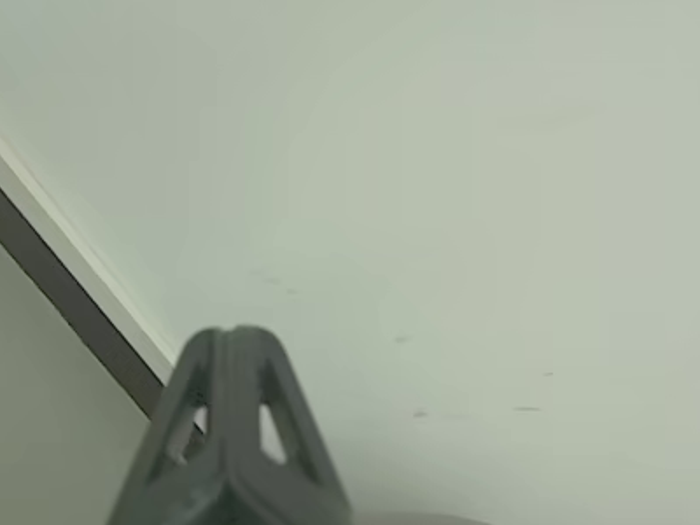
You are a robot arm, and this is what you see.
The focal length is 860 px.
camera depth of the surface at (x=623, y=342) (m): 0.75
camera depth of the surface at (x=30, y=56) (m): 0.62
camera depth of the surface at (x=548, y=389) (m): 0.78
